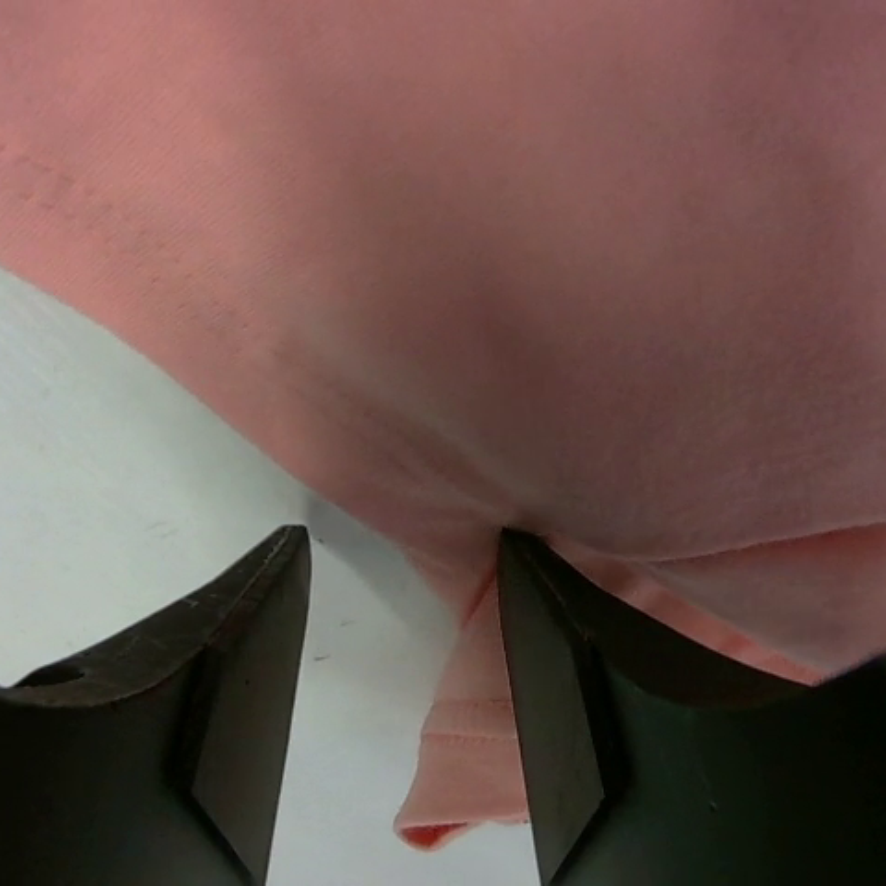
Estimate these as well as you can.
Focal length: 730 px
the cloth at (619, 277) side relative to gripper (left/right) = right
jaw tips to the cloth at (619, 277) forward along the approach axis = 1.4 centimeters
